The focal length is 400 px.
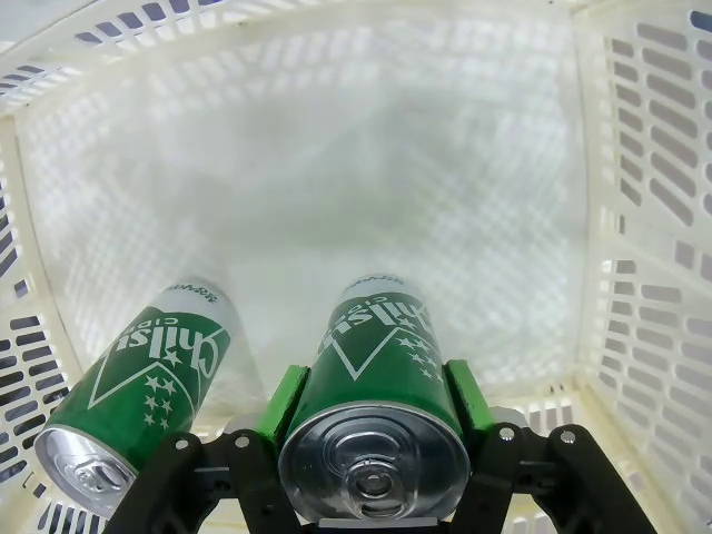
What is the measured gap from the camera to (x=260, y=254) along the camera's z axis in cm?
21.6

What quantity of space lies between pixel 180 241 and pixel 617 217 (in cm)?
23.8

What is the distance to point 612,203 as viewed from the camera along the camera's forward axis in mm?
179

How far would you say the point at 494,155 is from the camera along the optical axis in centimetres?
19.4

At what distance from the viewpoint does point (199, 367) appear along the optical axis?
6.69 inches

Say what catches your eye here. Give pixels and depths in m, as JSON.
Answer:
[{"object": "green can", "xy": [373, 349], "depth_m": 0.125}]

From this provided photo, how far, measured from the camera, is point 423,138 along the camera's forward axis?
0.19 meters

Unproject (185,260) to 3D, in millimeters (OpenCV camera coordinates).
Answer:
(-97, -8, 219)

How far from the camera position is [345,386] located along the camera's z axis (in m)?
0.11

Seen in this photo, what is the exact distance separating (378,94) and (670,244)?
15.4 cm

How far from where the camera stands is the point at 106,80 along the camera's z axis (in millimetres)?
180

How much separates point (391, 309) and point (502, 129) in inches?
4.41

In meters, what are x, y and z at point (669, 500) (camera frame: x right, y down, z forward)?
(0.148, 0.106, 0.125)

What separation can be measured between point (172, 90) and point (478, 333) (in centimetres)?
22.0

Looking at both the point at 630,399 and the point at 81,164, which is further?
the point at 81,164

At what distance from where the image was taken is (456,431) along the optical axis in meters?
0.10

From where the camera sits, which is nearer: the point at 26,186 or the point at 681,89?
the point at 681,89

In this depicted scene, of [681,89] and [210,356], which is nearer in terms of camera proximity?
[681,89]
